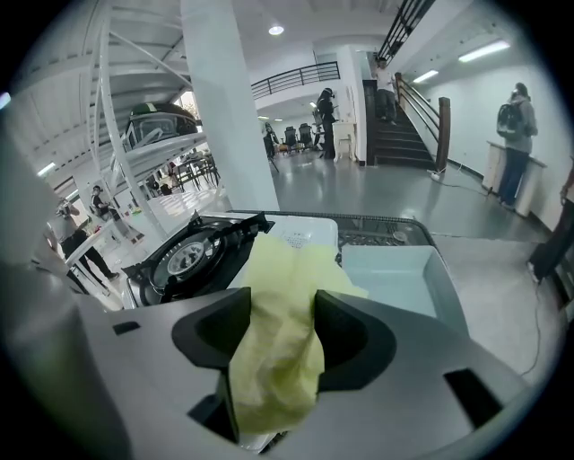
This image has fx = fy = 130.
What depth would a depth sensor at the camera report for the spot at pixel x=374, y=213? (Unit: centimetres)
The spot at pixel x=374, y=213 sits 124.4 cm from the camera.
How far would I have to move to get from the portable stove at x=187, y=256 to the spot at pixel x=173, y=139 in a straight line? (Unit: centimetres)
The portable stove at x=187, y=256 and the spot at pixel x=173, y=139 sit about 69.9 cm from each other.
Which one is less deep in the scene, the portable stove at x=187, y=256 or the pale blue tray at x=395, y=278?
Measured from the camera, the closer of the portable stove at x=187, y=256 and the pale blue tray at x=395, y=278 is the pale blue tray.
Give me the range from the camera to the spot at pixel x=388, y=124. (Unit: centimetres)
The depth of the spot at pixel x=388, y=124 is 190.0 cm.
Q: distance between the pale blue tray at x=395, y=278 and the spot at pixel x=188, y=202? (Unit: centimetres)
Straight-line distance, the pale blue tray at x=395, y=278 to the spot at pixel x=188, y=202: 117.7 cm.
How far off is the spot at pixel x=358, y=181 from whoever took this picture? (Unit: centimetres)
The z-distance from the camera to the spot at pixel x=358, y=181 is 180.7 cm.
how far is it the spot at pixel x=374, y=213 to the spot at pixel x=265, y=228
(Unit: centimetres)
As the crow flies, the spot at pixel x=374, y=213 to the spot at pixel x=265, y=228 is 142.7 cm.
